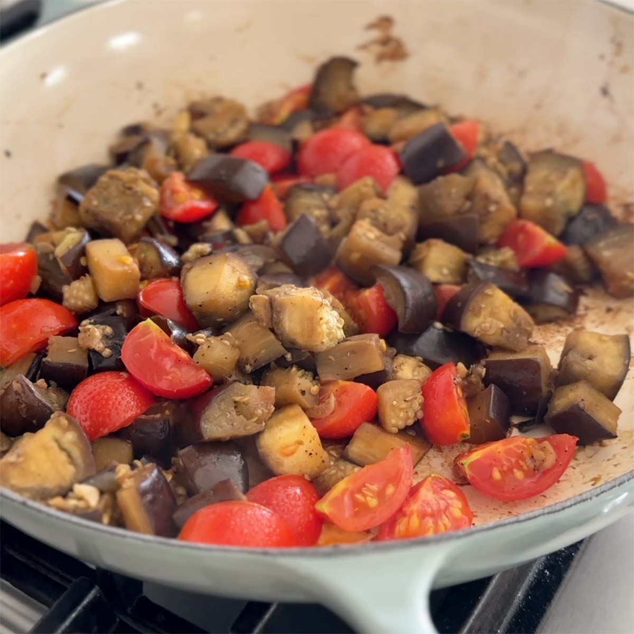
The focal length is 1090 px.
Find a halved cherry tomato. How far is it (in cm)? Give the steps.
Pixel: (518, 465)
Edges: (458, 470), (574, 454)
Size in the image = √((574 − 458)² + (470 − 454)²) = 117 px
Physical size ≈ 3.4 cm
Distance = focal length × physical size / size in the image = 1090 × 3.4 / 117 = 31.7 cm
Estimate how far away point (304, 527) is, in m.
0.303
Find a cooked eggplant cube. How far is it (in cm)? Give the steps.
Pixel: (489, 316)
Edges: (450, 298), (530, 335)
Size in the image = √((530 − 450)² + (335 − 298)²) = 88 px
Physical size ≈ 2.9 cm
Distance = focal length × physical size / size in the image = 1090 × 2.9 / 88 = 35.9 cm
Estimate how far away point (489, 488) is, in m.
0.314
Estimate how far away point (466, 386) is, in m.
0.344
